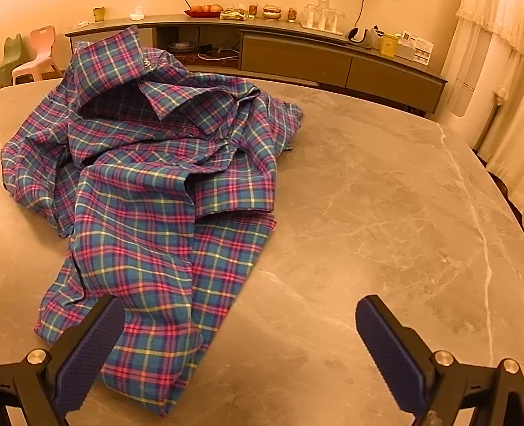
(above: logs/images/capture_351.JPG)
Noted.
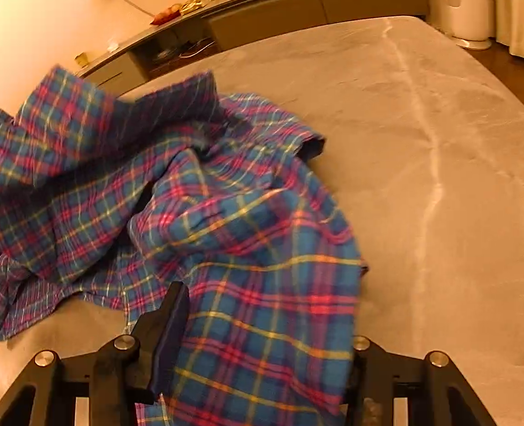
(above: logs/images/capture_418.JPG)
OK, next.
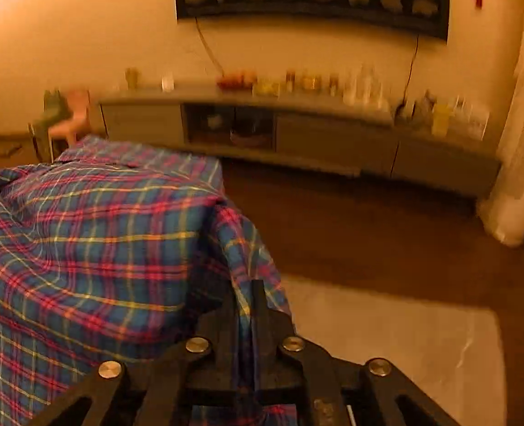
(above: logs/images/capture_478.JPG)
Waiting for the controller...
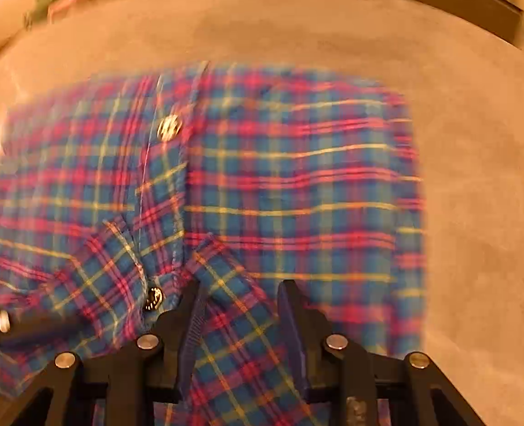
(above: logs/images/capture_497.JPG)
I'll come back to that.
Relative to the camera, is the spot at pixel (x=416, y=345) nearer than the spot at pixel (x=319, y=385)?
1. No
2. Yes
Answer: 1
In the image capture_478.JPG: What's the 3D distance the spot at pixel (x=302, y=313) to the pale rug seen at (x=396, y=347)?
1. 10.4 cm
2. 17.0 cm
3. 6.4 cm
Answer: 2
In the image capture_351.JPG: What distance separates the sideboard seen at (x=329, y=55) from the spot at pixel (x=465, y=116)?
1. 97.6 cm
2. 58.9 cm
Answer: 1
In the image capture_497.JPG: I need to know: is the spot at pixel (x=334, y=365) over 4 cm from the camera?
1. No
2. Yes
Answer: 2
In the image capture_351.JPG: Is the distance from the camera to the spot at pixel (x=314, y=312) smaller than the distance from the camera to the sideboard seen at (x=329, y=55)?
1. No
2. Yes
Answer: 2
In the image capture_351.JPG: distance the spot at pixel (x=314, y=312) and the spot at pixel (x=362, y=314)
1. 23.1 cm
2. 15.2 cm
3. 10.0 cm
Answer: 3
